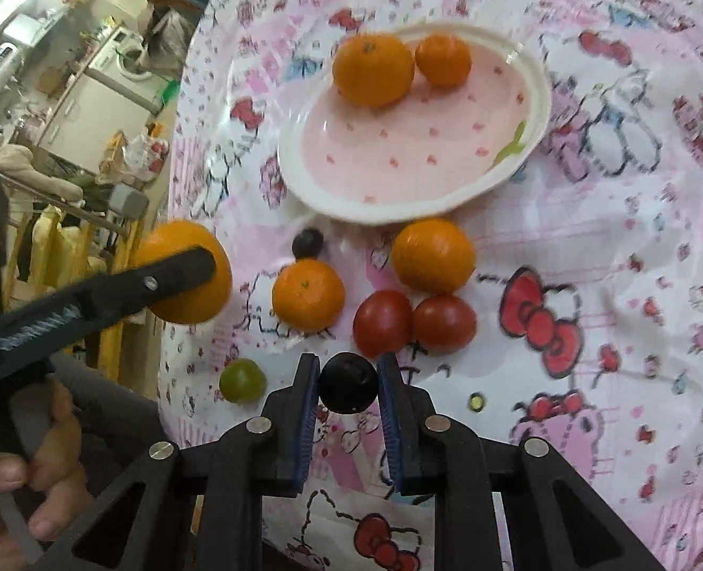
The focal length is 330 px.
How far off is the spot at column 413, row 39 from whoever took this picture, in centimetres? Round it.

21 cm.

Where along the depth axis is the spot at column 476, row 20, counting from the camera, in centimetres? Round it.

20 cm.

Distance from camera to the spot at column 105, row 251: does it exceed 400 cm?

No.

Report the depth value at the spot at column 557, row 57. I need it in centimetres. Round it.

16 cm.

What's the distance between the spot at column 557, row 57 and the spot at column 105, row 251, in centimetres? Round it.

224 cm.

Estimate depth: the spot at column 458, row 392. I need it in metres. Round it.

0.15 m.

